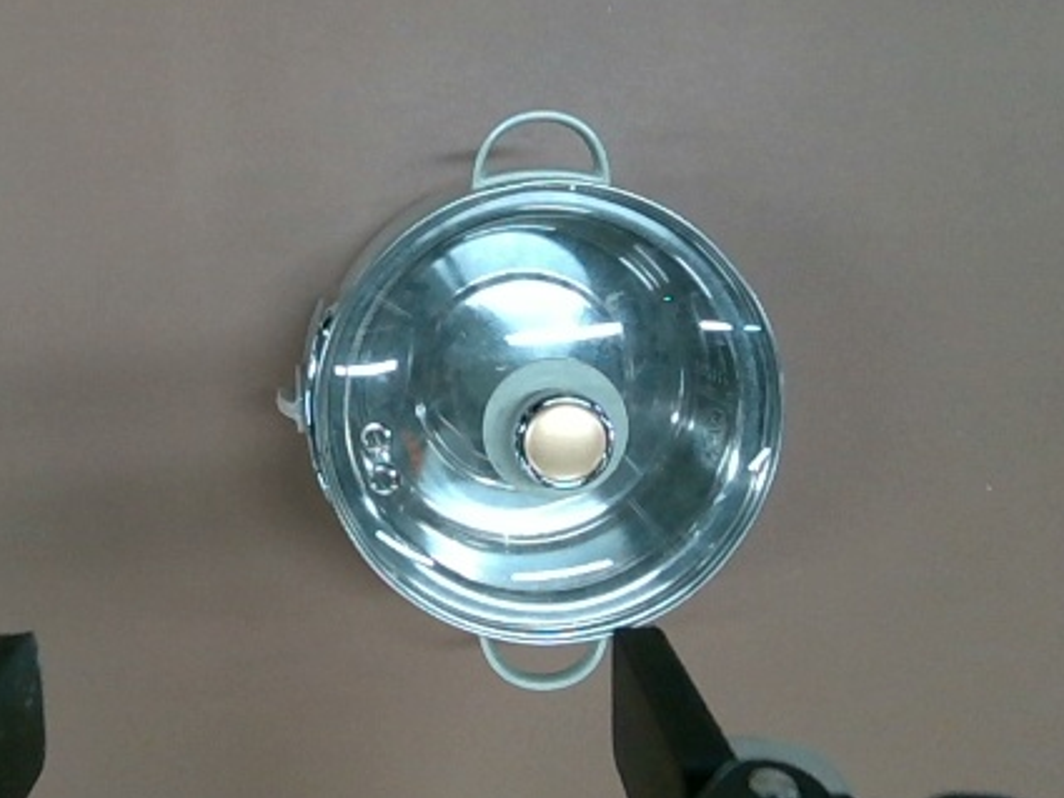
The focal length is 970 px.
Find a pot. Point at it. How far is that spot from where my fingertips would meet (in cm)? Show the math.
Where the fingertips would meet: at (328, 646), depth ≈ 16.4 cm
Pot: at (532, 404), depth ≈ 45.9 cm
Forward = object depth - fingertip depth = 45.9 - 16.4 = 29.5 cm
Right of the fingertips ≈ 7.7 cm
Down from the fingertips ≈ -0.8 cm
Total distance = √(forward² + right² + down²) = √(29.5² + 7.7² + (-0.8)²) = 30.5 cm
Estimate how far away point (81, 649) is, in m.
0.643
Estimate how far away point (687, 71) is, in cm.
61.3
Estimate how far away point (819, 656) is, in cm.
64.4
